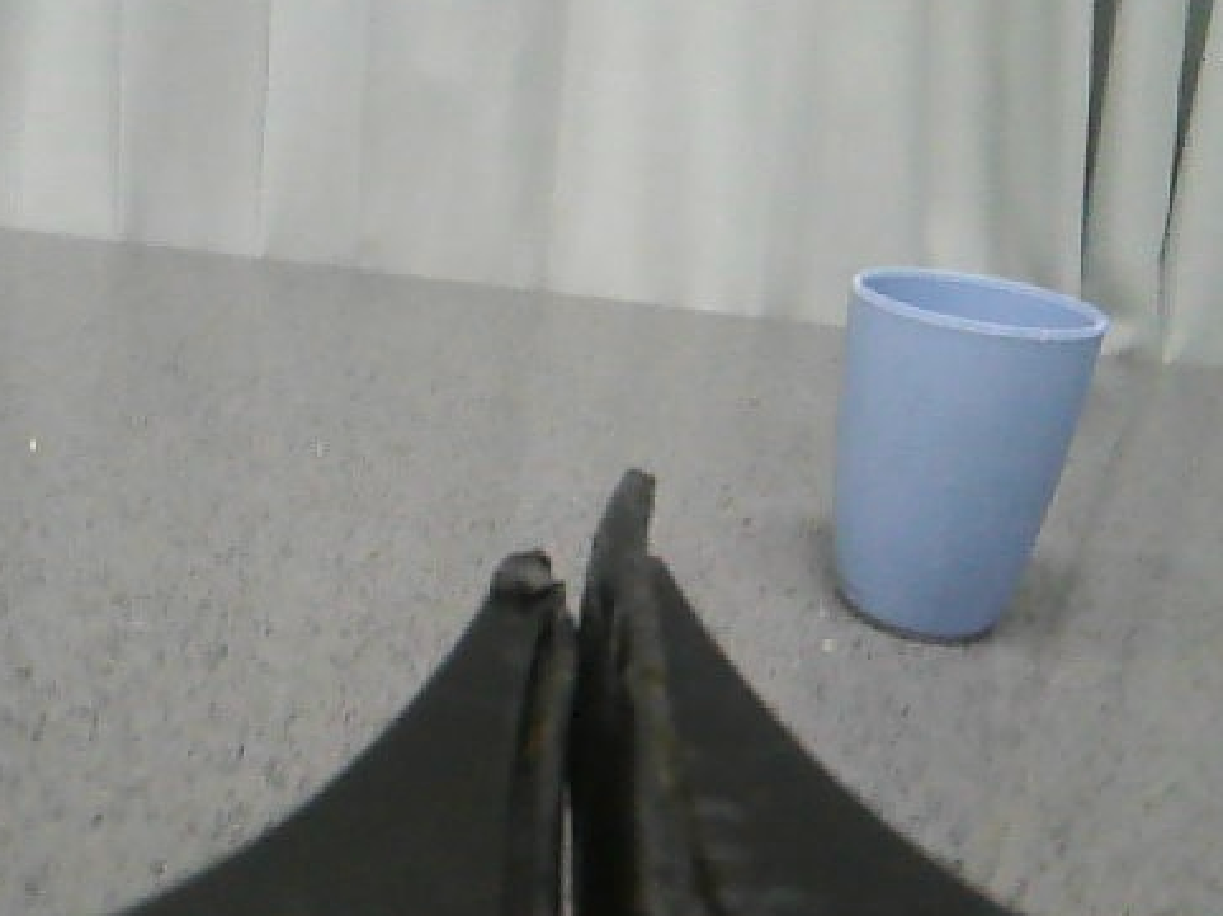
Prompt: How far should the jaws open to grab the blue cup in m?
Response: 0.068 metres

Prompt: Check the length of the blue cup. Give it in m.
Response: 0.125 metres

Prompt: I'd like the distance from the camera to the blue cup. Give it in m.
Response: 0.366 metres

